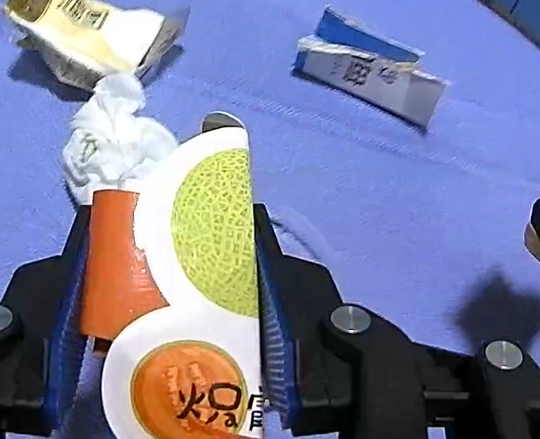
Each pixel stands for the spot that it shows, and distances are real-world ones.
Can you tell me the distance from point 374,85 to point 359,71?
1.1 cm

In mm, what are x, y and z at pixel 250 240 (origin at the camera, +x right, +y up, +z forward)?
(-4, -4, 104)

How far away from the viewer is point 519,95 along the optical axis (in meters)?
0.31

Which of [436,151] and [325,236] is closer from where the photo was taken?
[325,236]

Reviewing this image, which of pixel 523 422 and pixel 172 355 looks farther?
pixel 172 355

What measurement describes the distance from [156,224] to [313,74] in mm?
201

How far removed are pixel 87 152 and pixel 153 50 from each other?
74 mm

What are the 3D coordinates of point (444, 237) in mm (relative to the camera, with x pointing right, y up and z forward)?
(84, -12, 240)

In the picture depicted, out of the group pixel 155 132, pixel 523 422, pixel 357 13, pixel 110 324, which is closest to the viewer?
pixel 523 422

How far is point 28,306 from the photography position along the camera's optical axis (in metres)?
0.08

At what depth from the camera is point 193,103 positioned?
25.2 cm

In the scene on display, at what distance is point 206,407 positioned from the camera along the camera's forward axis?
0.09m

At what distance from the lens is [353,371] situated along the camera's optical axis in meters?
0.08

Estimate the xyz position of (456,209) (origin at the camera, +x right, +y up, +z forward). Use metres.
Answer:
(0.095, 0.002, 0.251)

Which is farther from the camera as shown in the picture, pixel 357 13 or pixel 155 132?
pixel 357 13

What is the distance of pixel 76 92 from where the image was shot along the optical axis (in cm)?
23.8

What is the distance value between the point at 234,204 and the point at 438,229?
163mm

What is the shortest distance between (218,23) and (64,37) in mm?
102

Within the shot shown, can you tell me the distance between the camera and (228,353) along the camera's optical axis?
0.10 metres

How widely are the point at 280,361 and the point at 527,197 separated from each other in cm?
23.0

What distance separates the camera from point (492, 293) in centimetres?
22.9

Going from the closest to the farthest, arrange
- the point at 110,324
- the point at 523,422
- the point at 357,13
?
the point at 523,422 < the point at 110,324 < the point at 357,13

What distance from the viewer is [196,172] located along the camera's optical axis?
104 millimetres
